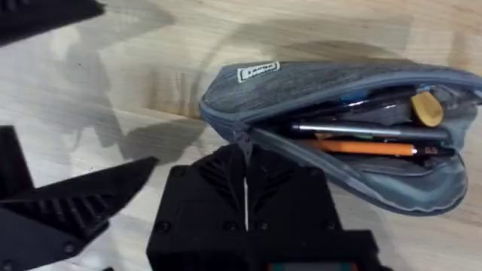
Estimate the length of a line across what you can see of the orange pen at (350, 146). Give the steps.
Physical size ≈ 9.1 cm
Opposite edges: (309, 144), (416, 150)
Size in pixels = √((416 - 309)² + (150 - 144)²) = 107 px
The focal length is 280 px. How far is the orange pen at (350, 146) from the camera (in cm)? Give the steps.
Depth = focal length × physical size / size in pixels = 280 × 9.1 / 107 = 23.8 cm
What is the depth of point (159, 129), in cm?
30.5
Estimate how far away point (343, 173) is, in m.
0.21
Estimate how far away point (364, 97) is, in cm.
23.6
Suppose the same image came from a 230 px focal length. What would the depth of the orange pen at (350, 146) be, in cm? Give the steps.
Depth = focal length × physical size / size in pixels = 230 × 9.1 / 107 = 19.6 cm
